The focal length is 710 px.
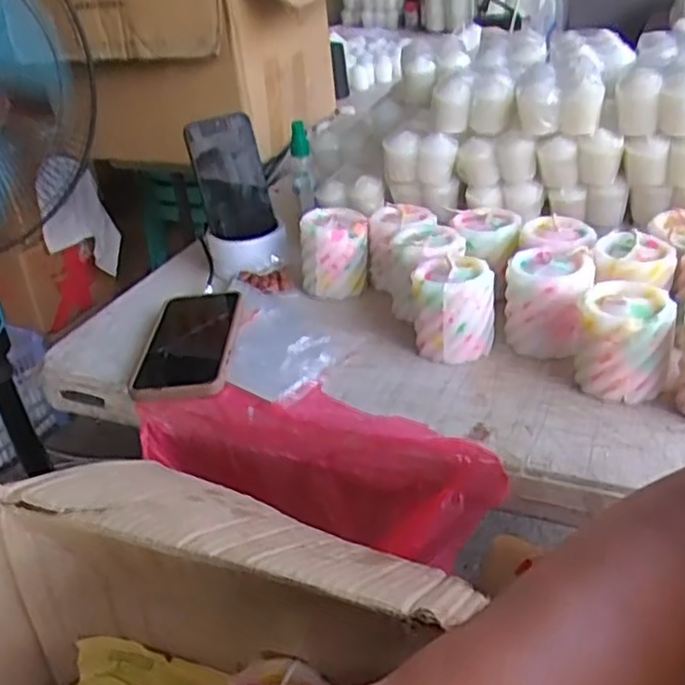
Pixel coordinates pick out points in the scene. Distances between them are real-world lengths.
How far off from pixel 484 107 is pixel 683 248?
226 mm

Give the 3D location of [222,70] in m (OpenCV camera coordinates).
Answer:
(-0.172, -0.391, 1.018)

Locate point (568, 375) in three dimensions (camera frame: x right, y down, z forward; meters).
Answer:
(0.177, 0.026, 0.555)

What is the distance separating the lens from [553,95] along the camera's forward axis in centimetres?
65.3

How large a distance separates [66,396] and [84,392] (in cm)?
2.8

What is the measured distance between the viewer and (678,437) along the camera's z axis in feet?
1.611

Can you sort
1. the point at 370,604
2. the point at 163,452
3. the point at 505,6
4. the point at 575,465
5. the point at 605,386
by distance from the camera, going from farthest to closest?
the point at 505,6 > the point at 163,452 > the point at 605,386 > the point at 575,465 > the point at 370,604

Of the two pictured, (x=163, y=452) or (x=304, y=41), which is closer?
(x=163, y=452)

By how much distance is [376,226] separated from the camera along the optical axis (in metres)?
0.711

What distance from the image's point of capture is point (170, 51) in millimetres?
1028

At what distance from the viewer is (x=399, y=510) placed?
0.546 meters

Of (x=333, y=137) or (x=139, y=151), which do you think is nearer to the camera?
(x=333, y=137)

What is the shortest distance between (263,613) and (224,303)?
36.3 centimetres

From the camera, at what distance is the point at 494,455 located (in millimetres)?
503

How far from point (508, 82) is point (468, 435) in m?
0.364

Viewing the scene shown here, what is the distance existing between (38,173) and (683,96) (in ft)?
4.421

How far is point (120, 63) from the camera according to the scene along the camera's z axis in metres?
1.062

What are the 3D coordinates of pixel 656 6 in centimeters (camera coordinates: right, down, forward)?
(90.3, -96.6, 204.2)

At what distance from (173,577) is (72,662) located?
14.8cm

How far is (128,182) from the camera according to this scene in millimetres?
1939

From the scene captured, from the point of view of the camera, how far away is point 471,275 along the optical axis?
0.558 m

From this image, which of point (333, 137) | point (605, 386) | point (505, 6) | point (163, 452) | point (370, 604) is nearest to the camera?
point (370, 604)

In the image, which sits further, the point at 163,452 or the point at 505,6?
the point at 505,6
